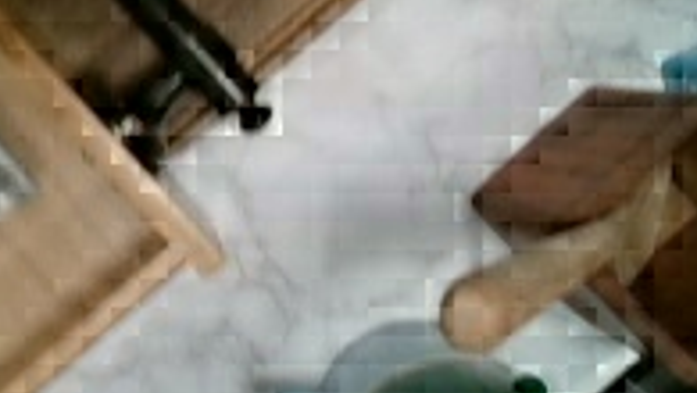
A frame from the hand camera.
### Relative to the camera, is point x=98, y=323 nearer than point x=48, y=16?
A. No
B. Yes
B

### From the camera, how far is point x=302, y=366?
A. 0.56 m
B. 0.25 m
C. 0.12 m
A

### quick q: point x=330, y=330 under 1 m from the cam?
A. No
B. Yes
B

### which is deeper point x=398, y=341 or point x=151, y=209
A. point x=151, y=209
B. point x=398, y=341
B

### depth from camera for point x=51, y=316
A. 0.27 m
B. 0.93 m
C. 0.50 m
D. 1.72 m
C

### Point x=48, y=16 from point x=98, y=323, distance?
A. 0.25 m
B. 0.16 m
B

